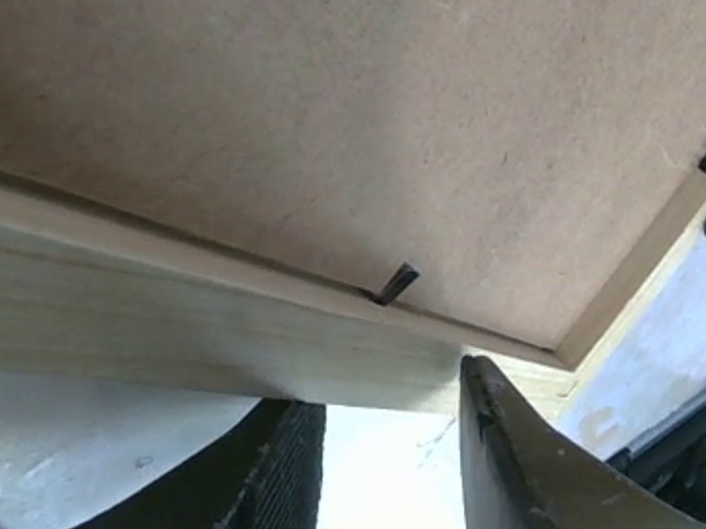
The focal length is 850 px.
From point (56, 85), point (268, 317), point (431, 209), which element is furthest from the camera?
point (431, 209)

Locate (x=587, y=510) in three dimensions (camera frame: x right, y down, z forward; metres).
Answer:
(0.022, 0.024, 0.080)

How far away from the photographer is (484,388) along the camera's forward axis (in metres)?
0.124

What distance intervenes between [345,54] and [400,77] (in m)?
0.012

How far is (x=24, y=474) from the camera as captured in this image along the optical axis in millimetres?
118

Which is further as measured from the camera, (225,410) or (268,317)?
(225,410)

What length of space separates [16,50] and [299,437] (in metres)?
0.065

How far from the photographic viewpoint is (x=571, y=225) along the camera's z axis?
0.174m

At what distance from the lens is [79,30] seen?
8.1cm

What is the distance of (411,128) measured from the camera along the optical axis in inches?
4.79

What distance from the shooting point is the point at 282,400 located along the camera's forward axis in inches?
4.76

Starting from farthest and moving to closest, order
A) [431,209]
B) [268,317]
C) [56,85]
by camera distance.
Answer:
[431,209] → [268,317] → [56,85]

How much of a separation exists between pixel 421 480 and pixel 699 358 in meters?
0.186

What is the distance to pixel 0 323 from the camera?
8.5 centimetres

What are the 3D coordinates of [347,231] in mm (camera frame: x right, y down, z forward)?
(-1, -5, 126)

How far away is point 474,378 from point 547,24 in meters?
0.055

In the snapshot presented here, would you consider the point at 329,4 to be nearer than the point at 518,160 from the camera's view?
Yes

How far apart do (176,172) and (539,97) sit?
68 mm

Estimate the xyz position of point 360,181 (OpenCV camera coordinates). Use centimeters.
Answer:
(0.1, -1.2, 12.2)

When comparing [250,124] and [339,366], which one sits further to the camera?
[339,366]

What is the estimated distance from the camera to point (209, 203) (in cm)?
10.5

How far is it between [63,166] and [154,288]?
17mm

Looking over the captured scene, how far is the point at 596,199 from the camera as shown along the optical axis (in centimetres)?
17.5
